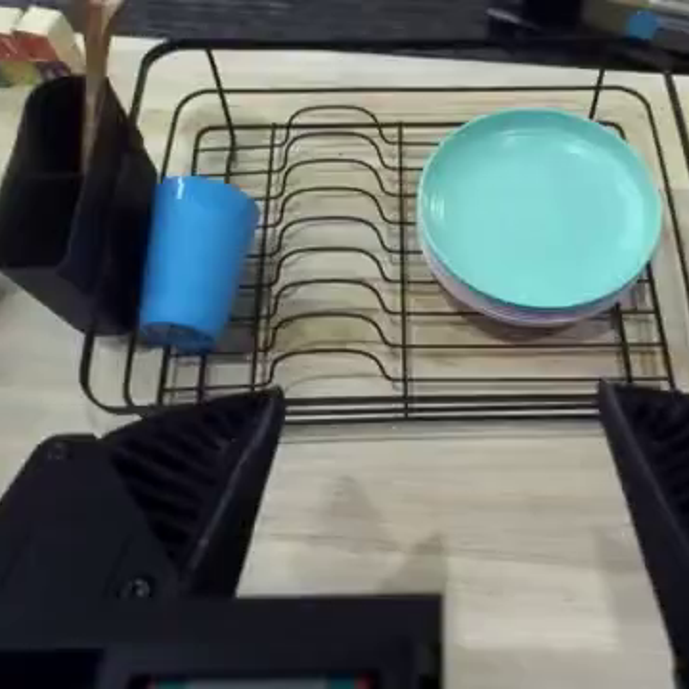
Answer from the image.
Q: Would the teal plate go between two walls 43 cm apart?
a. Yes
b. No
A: a.
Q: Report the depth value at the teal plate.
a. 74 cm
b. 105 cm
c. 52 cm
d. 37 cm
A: c.
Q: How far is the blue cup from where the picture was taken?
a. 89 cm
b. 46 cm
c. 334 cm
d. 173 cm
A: b.
